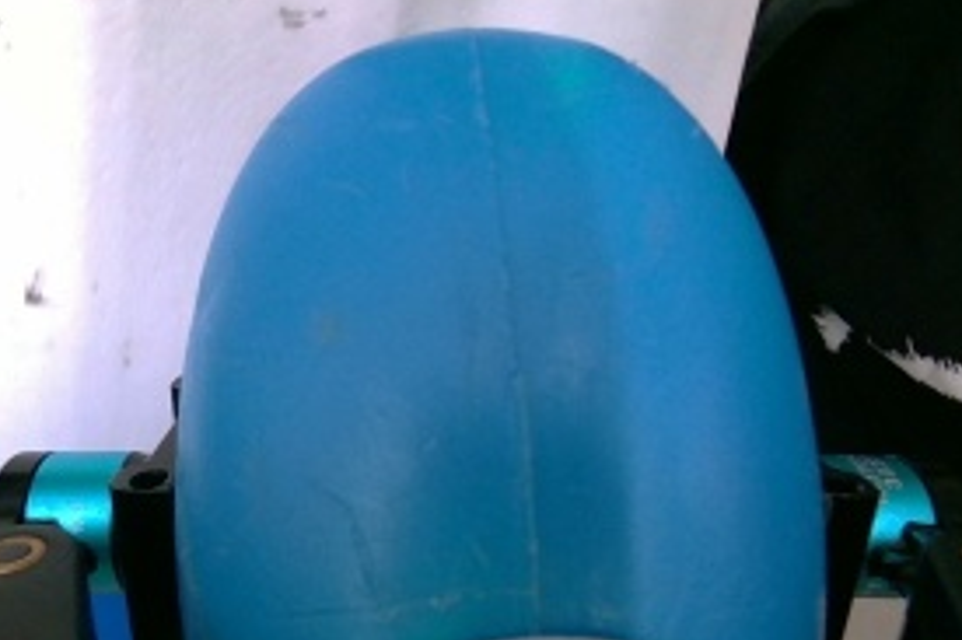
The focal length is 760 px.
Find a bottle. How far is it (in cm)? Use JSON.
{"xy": [498, 361], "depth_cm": 6.5}
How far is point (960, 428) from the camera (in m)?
0.34
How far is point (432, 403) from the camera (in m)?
0.07
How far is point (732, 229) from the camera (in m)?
0.07
